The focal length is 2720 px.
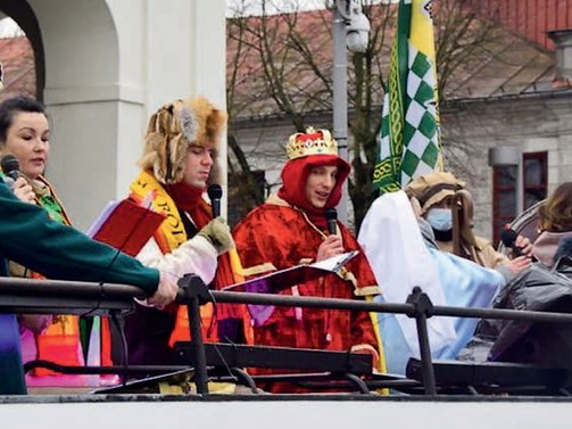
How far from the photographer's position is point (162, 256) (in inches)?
404

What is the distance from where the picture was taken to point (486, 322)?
1159 cm

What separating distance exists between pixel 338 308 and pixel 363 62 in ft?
138

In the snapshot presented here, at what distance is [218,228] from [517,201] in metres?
42.5

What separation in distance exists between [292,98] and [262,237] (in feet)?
136

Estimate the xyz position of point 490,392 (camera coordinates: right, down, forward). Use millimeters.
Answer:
(787, 682, 10454)

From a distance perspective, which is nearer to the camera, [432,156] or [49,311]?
[49,311]

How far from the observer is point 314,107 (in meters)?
52.2

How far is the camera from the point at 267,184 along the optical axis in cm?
4949

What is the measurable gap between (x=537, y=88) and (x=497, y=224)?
335 centimetres

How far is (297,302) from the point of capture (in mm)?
8331

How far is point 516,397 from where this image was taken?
9650 millimetres

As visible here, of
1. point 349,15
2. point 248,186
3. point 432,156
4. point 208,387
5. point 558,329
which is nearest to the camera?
point 208,387

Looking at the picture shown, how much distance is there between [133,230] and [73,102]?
501 inches

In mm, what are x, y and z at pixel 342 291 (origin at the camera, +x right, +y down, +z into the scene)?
(237, 323, 11339)

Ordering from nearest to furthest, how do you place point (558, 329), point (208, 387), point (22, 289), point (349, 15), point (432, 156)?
1. point (22, 289)
2. point (208, 387)
3. point (558, 329)
4. point (432, 156)
5. point (349, 15)

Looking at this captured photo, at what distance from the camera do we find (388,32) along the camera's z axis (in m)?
52.5

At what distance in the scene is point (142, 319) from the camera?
10.2 m

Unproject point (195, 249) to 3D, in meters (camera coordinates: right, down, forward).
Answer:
(-0.34, 0.13, 10.06)

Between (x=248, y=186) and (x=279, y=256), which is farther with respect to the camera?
(x=248, y=186)

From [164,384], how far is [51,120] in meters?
13.6

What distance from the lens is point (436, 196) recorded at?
1249cm
